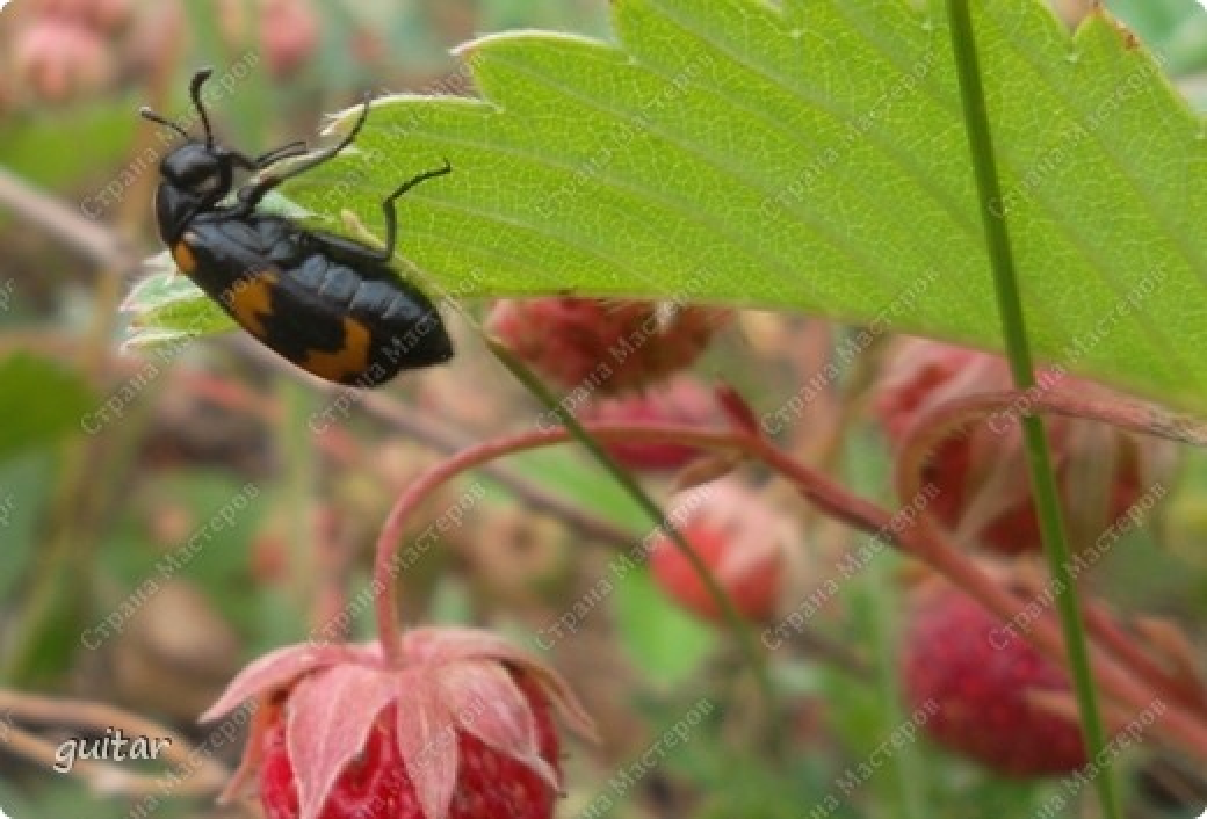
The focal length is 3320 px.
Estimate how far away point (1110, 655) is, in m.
0.134
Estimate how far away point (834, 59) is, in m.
0.113
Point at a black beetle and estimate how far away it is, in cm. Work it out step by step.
Pixel: (293, 263)
Edges: (140, 112), (428, 365)
Apparent size = √((428 − 140)² + (365 − 112)²) = 383 px
Actual size ≈ 1.5 cm
Distance from the camera = focal length × actual size ÷ apparent size = 3320 × 1.5 ÷ 383 = 13.0 cm
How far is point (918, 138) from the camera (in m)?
0.115
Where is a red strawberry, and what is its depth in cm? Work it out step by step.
Pixel: (402, 731)
Edges: (203, 718), (588, 731)
Apparent size = √((588 − 203)² + (731 − 718)²) = 385 px
Actual size ≈ 1.4 cm
Distance from the camera = focal length × actual size ÷ apparent size = 3320 × 1.4 ÷ 385 = 12.1 cm
